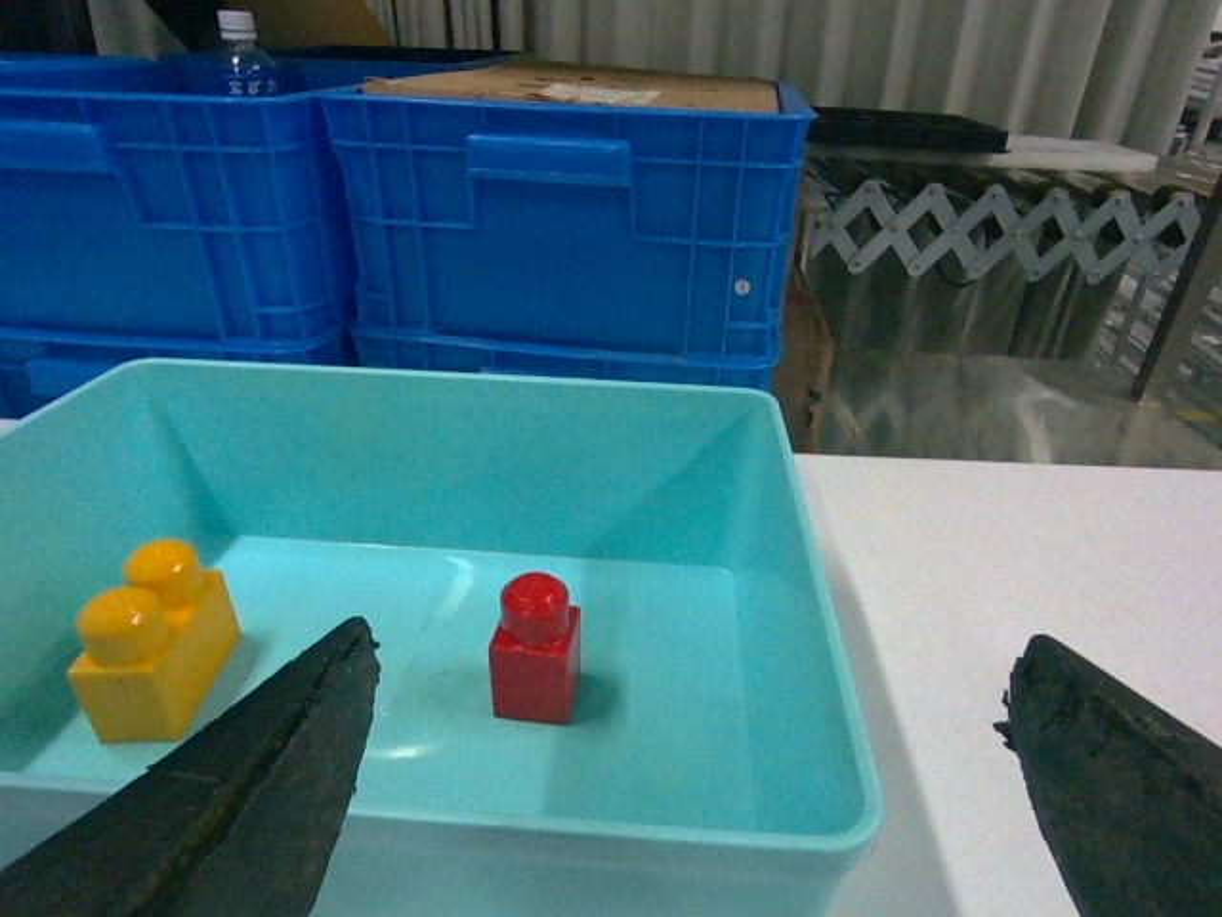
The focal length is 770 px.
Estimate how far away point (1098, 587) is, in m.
0.404
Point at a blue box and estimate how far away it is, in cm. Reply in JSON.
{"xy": [820, 631], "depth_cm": 22.1}
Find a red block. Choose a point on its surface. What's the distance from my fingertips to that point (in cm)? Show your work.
Where the fingertips would meet: at (693, 650), depth ≈ 10.1 cm
Red block: at (537, 650), depth ≈ 28.8 cm
Forward = object depth − fingertip depth = 28.8 − 10.1 = 18.7 cm
Right of the fingertips ≈ -4.2 cm
Down from the fingertips ≈ 4.2 cm
Total distance = √(forward² + right² + down²) = √(18.7² + (-4.2)² + 4.2²) = 19.6 cm
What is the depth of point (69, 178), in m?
0.484
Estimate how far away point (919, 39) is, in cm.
168.7
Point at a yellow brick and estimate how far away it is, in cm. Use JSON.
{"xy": [149, 639], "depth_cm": 27.5}
